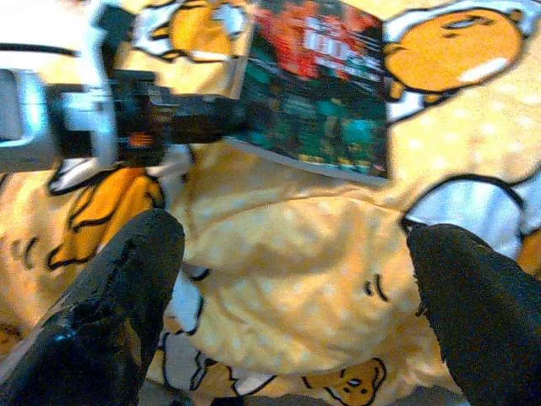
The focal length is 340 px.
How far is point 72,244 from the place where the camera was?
332mm

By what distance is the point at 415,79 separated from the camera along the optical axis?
1.100 feet

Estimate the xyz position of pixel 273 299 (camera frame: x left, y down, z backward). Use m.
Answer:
(-0.003, 0.096, -0.335)

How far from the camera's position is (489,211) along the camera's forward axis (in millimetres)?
285

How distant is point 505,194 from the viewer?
0.929ft

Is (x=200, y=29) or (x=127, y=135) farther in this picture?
(x=200, y=29)

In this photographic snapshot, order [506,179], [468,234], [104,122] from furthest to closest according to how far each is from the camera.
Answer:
[506,179] → [104,122] → [468,234]

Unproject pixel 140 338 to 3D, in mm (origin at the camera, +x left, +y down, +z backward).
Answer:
(26, 28, -69)

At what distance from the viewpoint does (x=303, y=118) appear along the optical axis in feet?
0.966

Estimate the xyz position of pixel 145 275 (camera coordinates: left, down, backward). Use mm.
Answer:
(27, 16, -76)

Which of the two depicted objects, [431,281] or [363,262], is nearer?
[431,281]

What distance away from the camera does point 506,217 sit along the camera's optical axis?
285mm

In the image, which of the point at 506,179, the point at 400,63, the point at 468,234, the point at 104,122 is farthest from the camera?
the point at 400,63

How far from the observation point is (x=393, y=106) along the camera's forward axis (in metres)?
0.323

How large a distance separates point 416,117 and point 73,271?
0.362 metres

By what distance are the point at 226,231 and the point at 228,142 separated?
0.082 m

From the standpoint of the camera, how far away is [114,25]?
0.230 m

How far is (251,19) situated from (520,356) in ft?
1.058

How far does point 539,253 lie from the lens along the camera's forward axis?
295 millimetres

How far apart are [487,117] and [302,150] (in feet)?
0.558

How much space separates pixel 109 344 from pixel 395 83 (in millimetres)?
344

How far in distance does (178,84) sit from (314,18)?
15.5 cm

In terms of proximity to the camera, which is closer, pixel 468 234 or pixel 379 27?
pixel 468 234
